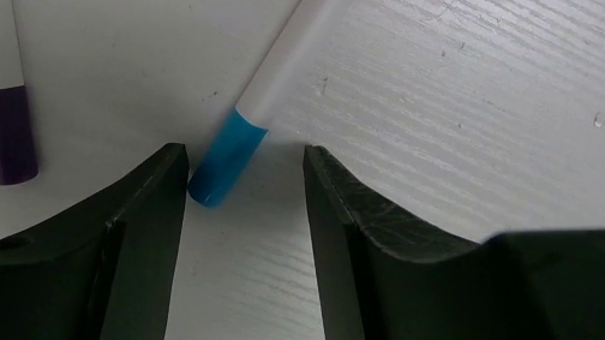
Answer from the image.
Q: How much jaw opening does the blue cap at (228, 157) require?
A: 1.2 cm.
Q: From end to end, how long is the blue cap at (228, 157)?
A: 2.9 cm.
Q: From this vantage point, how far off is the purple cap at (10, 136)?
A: 14.4 cm.
